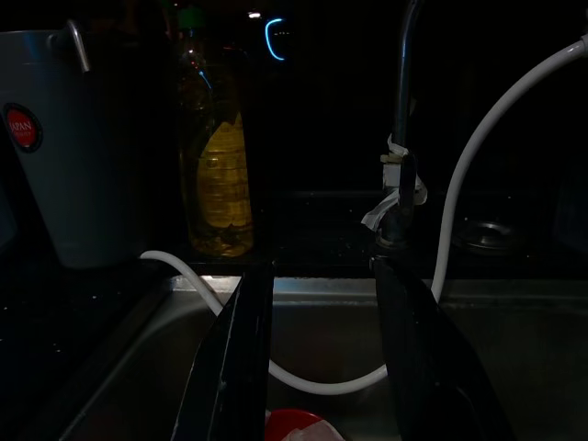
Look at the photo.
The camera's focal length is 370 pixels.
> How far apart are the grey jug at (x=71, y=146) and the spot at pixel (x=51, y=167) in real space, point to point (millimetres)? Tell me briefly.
I'd say 31 mm.
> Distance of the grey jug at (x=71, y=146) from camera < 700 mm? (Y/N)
Y
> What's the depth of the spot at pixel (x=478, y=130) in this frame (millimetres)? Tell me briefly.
312 mm or so.
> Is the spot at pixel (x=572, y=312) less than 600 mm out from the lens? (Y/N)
Y
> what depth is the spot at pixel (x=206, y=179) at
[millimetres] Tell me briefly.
Roughly 429 mm from the viewpoint.
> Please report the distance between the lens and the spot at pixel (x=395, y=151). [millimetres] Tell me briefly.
The spot at pixel (x=395, y=151) sits about 390 mm away.
